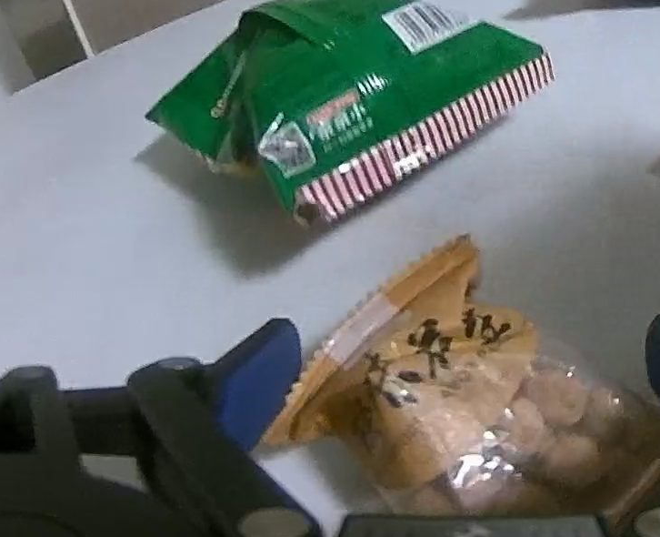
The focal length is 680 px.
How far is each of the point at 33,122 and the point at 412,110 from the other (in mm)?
288

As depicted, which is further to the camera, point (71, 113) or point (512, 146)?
point (71, 113)

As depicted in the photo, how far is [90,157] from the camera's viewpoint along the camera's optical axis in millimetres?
331

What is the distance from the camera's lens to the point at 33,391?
0.089 metres

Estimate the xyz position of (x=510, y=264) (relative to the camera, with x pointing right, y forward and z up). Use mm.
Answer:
(54, 198, 1)

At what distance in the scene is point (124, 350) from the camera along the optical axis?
8.70 inches

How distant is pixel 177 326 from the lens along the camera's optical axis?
0.728ft

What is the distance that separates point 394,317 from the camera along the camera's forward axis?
134mm

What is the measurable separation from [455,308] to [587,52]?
0.633 ft

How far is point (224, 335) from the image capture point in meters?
0.213

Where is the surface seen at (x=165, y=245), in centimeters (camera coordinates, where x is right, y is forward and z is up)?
(-6.4, 25.6, 0.8)

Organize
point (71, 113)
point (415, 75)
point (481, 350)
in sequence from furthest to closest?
point (71, 113) > point (415, 75) > point (481, 350)

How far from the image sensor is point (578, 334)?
0.564 ft

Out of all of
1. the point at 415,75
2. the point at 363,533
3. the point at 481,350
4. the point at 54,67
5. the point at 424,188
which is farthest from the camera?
the point at 54,67

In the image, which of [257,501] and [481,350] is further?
[481,350]

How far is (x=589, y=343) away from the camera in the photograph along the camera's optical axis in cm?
16.8

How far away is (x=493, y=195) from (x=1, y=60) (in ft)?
1.683

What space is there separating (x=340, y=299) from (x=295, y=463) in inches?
2.30

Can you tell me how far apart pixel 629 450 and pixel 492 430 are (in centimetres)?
2.3

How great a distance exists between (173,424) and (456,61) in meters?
0.159

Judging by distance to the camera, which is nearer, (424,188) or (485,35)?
(485,35)

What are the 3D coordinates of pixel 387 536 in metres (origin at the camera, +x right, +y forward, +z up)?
(0.005, 0.063, -0.027)

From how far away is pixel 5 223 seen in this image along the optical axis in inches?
12.15
